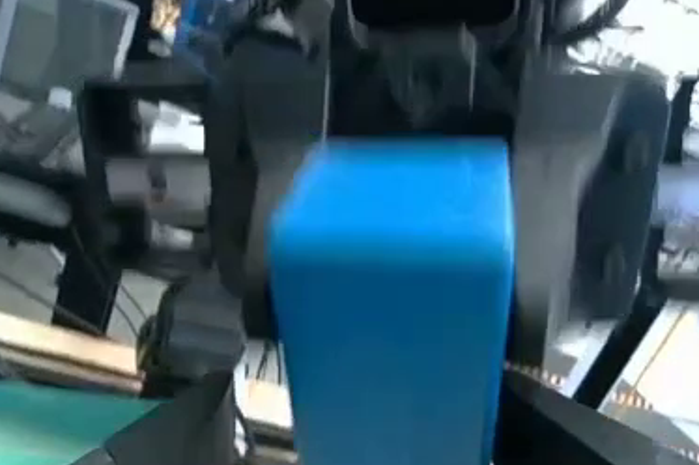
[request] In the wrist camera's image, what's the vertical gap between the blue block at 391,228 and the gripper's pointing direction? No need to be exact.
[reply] 37 mm up
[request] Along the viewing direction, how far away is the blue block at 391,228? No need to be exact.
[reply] Around 74 mm
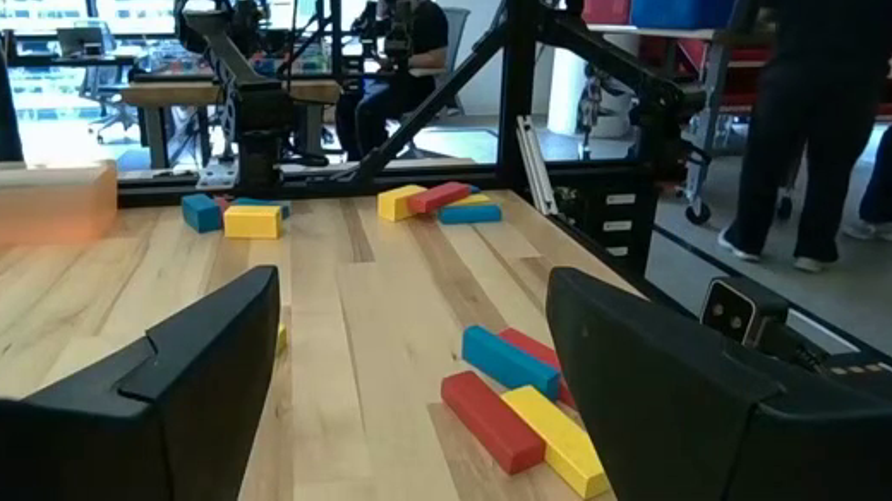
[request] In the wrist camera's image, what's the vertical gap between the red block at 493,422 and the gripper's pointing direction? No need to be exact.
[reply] 179 mm down
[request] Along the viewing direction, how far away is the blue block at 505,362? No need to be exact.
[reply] Around 377 mm
